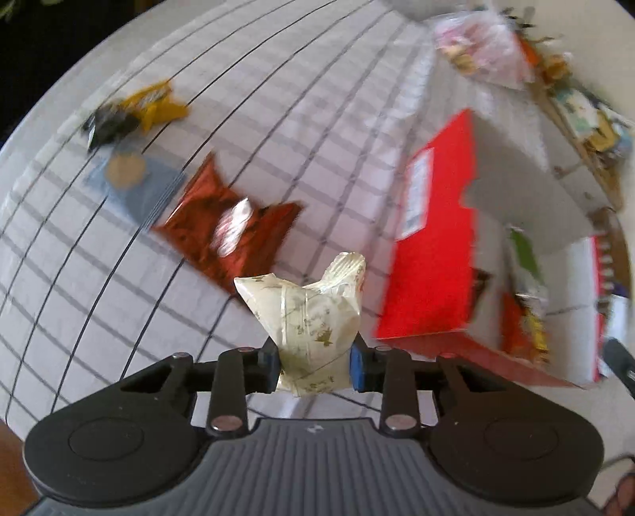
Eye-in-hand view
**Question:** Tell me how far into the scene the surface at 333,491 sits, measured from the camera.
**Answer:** Somewhere near 4 cm.

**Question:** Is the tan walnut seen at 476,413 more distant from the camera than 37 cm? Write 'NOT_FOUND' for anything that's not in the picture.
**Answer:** NOT_FOUND

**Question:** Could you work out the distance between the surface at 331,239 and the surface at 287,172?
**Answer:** 7 cm

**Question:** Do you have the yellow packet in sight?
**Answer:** yep

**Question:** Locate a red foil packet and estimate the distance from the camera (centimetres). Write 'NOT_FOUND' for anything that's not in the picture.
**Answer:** 230,226, 19 cm

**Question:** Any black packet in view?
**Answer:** yep

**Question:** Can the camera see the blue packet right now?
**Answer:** yep

